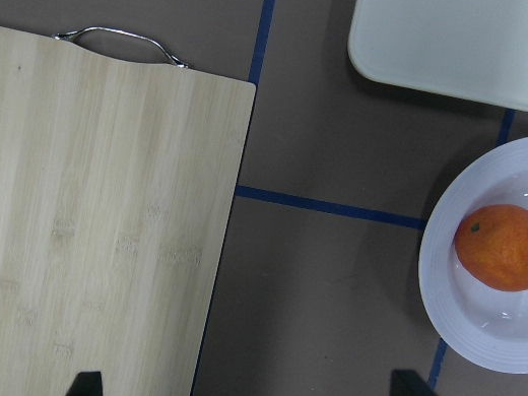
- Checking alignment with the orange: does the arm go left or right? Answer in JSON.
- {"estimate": "right"}
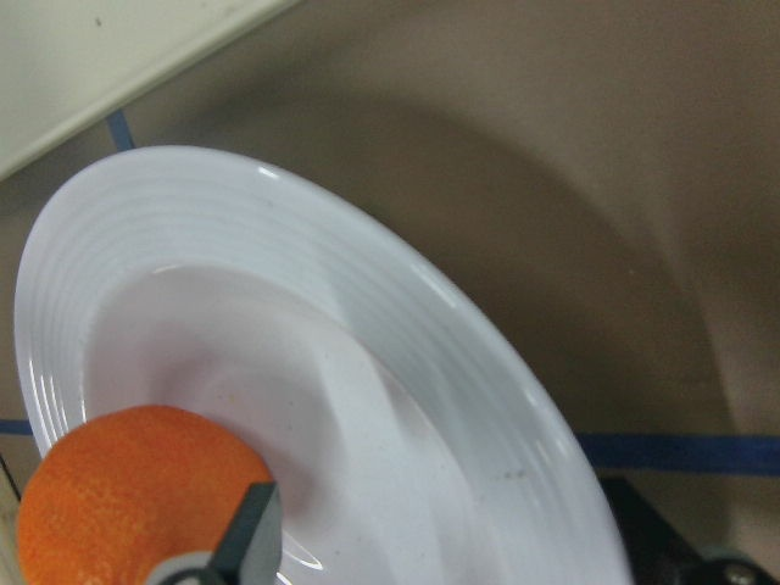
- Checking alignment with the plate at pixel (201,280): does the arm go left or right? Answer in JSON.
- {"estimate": "left"}
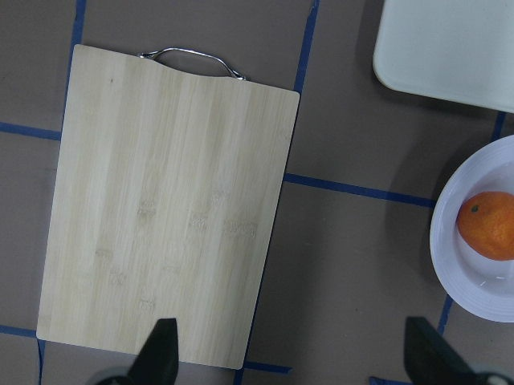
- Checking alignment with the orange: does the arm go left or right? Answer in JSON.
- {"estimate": "right"}
